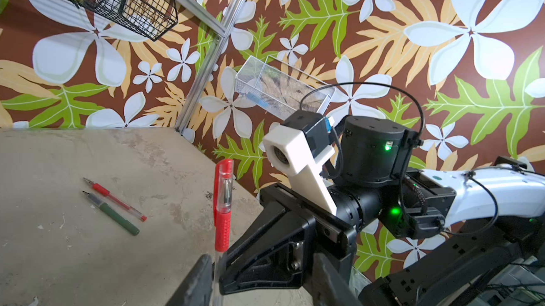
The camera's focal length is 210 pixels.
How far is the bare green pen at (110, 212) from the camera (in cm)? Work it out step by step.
Real size ≈ 12.3 cm
Opposite edges: (84, 191), (137, 234)
Apparent size = √((137 − 84)² + (234 − 191)²) = 68 px
Distance from the camera = focal length × real size ÷ apparent size = 210 × 12.3 ÷ 68 = 38.0 cm
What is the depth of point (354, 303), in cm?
6.7
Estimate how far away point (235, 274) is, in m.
0.160
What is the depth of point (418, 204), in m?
0.233
